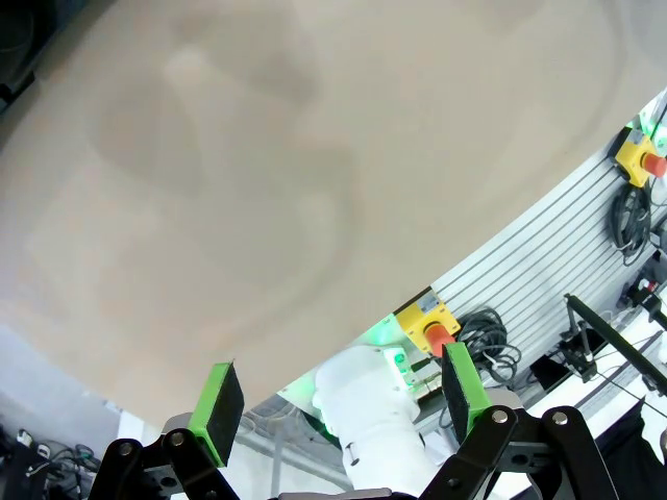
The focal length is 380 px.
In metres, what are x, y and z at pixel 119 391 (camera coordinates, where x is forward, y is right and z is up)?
(0.379, -0.259, -0.159)

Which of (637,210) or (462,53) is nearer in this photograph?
(462,53)

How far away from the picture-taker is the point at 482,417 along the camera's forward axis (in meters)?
0.092

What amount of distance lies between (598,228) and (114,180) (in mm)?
778

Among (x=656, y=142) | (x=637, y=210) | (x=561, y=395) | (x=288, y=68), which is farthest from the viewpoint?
(x=561, y=395)

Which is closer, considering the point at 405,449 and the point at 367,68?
the point at 367,68

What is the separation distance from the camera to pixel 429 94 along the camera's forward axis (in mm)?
296

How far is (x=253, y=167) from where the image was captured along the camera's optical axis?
0.295m

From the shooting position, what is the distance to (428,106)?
0.301m

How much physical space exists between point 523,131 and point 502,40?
0.312ft

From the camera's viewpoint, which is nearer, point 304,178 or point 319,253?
point 304,178

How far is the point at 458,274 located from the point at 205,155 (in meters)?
0.436

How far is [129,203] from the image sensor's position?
0.926 feet

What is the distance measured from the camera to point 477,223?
0.375 metres

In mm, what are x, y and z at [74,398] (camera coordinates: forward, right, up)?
(1462, -1300, -701)

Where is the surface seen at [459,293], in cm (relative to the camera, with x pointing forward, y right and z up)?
(60.4, 20.2, -6.0)

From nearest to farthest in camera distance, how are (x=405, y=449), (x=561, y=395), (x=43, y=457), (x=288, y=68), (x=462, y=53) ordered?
1. (x=288, y=68)
2. (x=462, y=53)
3. (x=405, y=449)
4. (x=561, y=395)
5. (x=43, y=457)

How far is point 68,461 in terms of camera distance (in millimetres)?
1668

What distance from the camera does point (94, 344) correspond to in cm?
34.0

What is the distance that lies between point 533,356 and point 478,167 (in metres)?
0.622

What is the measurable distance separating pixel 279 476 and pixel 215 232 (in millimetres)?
1674

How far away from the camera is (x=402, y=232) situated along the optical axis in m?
0.359

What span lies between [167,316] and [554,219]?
23.71 inches
